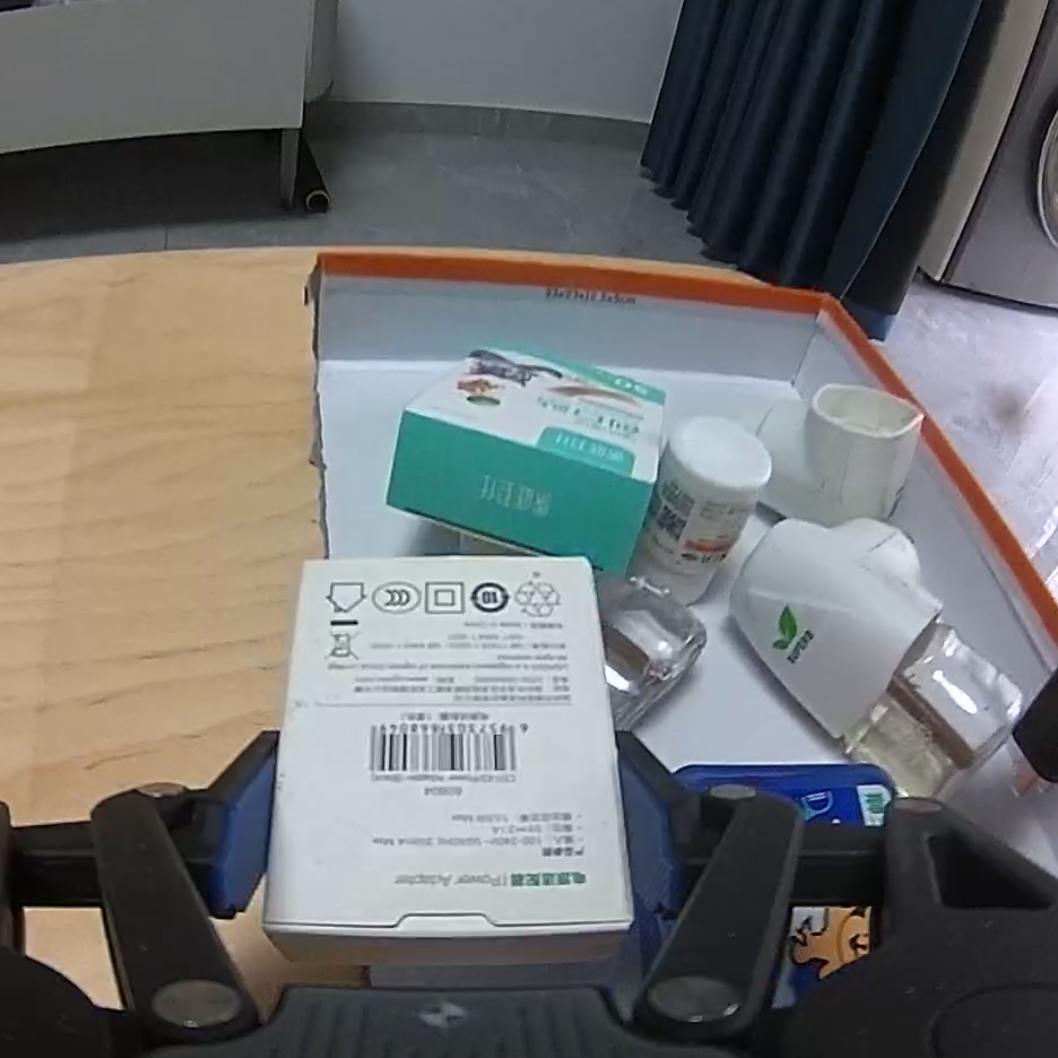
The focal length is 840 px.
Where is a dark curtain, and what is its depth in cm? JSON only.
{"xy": [826, 15], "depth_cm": 97.3}
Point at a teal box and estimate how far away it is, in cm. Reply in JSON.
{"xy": [532, 467], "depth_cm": 21.9}
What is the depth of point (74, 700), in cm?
21.9
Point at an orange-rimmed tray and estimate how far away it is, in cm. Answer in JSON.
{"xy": [985, 512], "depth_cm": 26.1}
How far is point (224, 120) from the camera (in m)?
1.02
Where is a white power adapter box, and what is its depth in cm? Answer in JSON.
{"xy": [448, 749], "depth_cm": 13.4}
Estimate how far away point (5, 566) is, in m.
0.25
